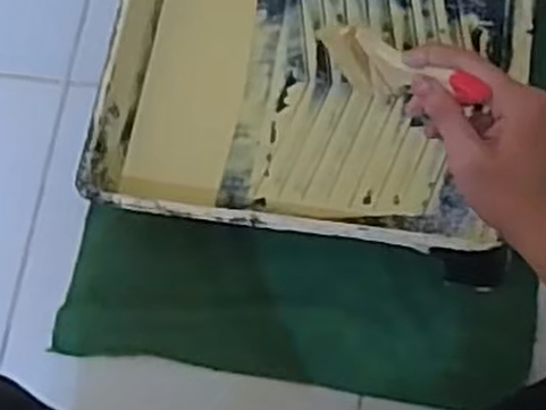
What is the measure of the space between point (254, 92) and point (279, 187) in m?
0.10

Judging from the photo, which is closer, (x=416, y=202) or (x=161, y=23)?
(x=416, y=202)

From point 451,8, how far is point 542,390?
339 mm

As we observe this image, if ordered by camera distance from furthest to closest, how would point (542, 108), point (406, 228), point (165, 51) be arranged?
1. point (165, 51)
2. point (406, 228)
3. point (542, 108)

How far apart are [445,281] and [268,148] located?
0.605ft

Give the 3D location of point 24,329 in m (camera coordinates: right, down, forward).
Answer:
(-0.204, 0.103, 0.730)

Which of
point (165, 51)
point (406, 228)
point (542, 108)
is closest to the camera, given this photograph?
point (542, 108)

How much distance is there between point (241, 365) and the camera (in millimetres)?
725

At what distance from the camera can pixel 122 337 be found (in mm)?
728

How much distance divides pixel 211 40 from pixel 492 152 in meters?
0.34

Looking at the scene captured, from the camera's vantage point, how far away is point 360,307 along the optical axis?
70.5cm

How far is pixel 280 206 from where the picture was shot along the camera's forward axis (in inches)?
27.88

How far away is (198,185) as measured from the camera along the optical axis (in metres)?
0.74

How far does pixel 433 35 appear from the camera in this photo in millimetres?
725

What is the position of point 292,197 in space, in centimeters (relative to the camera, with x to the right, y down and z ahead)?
(1.6, -0.7, 70.9)

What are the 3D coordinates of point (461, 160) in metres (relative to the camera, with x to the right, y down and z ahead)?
(0.117, -0.027, 0.526)

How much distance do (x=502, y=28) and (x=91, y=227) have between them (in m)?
0.39

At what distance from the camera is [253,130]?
74.3 centimetres

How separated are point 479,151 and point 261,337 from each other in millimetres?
284

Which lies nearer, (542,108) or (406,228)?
(542,108)

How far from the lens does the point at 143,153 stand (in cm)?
75.5

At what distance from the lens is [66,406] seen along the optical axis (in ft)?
2.34

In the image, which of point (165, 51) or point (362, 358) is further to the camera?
point (165, 51)
